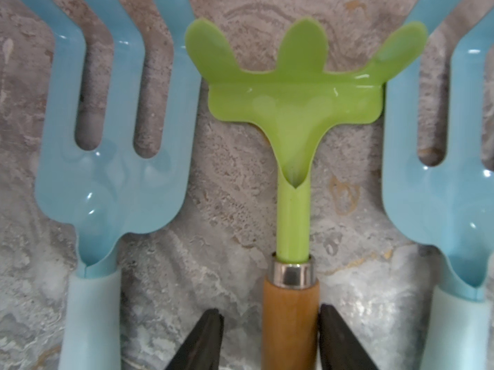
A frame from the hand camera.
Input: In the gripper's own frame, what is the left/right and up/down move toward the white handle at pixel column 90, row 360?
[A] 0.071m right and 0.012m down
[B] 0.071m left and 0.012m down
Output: B
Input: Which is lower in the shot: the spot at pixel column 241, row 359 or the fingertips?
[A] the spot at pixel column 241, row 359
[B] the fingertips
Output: A
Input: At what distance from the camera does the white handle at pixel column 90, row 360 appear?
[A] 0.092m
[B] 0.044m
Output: A
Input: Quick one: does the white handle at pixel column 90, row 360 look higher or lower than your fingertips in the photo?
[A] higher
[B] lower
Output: B
